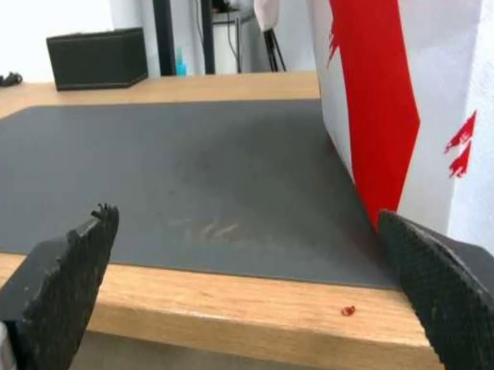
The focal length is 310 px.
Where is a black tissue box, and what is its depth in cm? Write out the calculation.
Pixel: (102, 59)
Edge pixels: (51, 65), (145, 56)
Size in pixels = √((145 - 51)² + (65 - 56)²) = 94 px
Physical size ≈ 22.8 cm
Distance = focal length × physical size / size in pixels = 310 × 22.8 / 94 = 75.2 cm
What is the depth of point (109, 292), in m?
0.23
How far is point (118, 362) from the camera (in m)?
1.22
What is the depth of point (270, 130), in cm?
45.0
